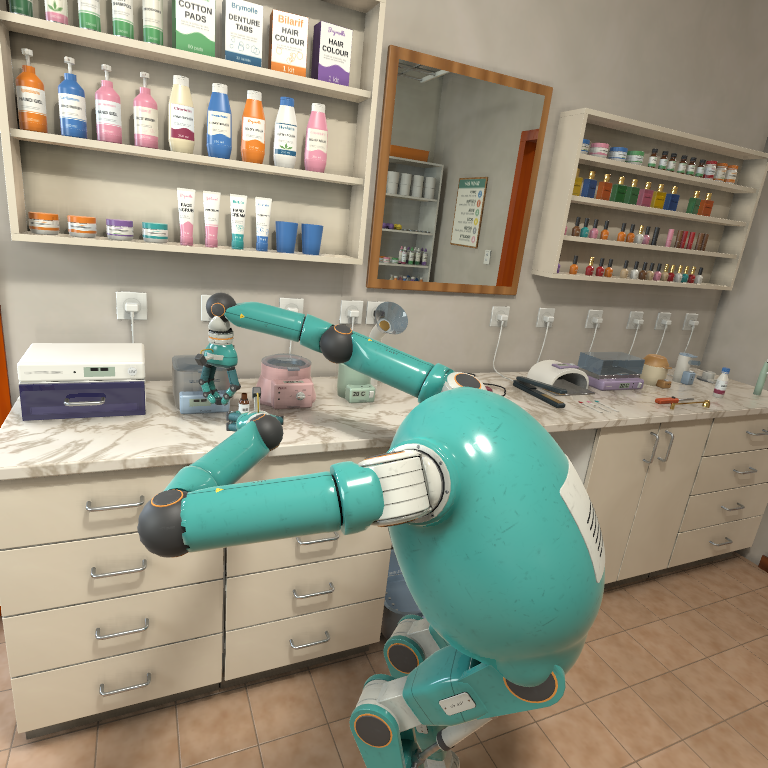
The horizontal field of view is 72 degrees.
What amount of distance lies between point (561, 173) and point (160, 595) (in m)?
1.929

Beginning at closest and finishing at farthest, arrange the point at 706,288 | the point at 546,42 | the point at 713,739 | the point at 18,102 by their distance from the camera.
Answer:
the point at 18,102
the point at 713,739
the point at 546,42
the point at 706,288

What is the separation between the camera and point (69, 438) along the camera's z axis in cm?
123.5

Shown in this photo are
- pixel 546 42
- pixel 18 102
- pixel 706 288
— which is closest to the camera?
pixel 18 102

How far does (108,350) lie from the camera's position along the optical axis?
4.689ft

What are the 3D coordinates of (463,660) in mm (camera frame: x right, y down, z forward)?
(153, 532, 1008)

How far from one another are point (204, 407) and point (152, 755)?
92.5 cm

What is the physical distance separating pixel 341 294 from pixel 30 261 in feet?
3.017

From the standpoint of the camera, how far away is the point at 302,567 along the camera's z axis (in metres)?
1.487

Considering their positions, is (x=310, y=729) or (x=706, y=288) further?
(x=706, y=288)

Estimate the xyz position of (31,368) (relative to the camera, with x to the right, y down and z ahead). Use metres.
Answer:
(-0.853, -0.038, 1.267)

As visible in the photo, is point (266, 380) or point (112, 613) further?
point (266, 380)

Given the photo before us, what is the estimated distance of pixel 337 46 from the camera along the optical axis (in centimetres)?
149.6

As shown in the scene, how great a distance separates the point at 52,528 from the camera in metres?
1.176

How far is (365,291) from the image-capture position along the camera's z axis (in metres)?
1.881

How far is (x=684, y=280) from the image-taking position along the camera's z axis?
2.377 meters

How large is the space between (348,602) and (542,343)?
1.355 meters

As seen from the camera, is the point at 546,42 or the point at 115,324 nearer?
the point at 115,324

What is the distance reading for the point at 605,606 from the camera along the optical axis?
2142 mm

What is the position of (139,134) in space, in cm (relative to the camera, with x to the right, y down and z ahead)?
(-64.3, -65.6, 137.7)

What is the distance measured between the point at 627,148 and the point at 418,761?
2.122 m

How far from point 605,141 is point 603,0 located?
47.1 centimetres

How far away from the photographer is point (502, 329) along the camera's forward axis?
7.153 ft
